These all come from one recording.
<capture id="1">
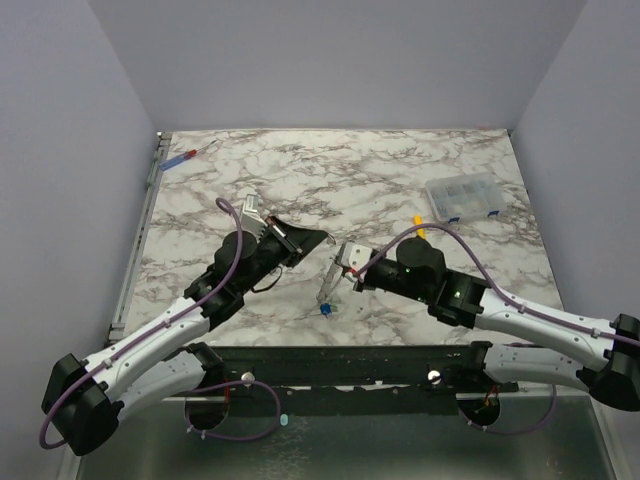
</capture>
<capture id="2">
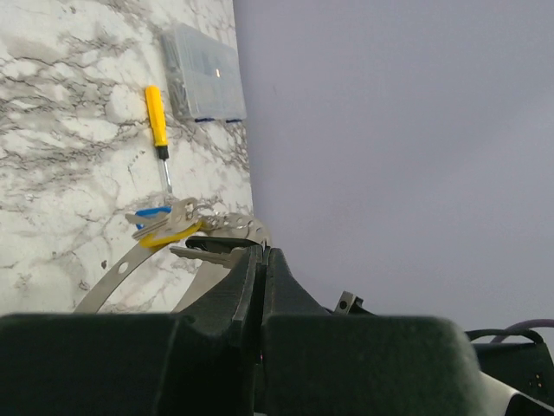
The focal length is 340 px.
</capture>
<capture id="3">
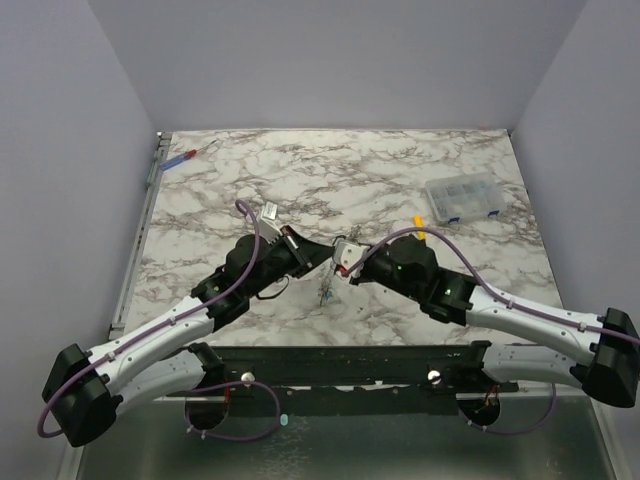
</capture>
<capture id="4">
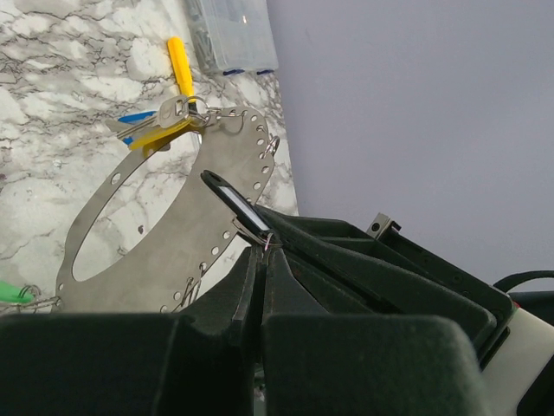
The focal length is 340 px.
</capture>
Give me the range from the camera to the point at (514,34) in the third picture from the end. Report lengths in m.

0.645

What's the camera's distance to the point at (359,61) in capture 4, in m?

0.700

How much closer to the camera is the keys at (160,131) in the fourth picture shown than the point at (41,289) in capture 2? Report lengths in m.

0.101

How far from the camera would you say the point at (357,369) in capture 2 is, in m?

0.031

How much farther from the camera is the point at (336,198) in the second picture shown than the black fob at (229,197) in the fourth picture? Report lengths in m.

0.605

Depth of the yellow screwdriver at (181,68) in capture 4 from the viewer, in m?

0.429

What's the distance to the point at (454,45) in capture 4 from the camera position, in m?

0.627

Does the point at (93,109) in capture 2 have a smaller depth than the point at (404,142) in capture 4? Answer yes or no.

yes

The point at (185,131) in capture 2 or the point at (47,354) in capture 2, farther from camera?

point at (185,131) in capture 2

